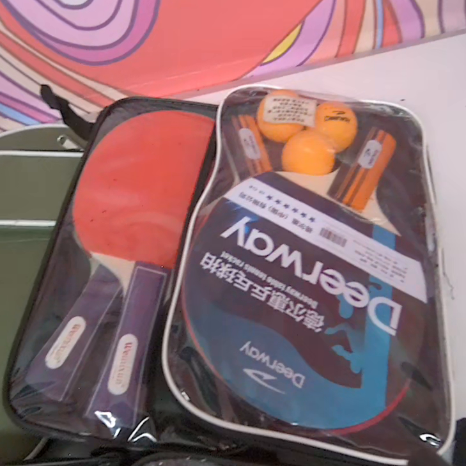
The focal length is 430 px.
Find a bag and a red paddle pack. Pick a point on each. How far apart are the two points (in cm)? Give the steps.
Bag: at (305, 354), depth ≈ 24.8 cm
Red paddle pack: at (78, 392), depth ≈ 25.6 cm
Offset across the image ≈ 13.5 cm
Depth offset = 25.6 − 24.8 = 0.8 cm
Distance = √(offset across the image² + depth offset²) = √(13.5² + 0.8²) = 13.5 cm
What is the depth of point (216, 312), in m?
0.256
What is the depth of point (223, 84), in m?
0.497
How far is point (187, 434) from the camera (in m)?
0.245
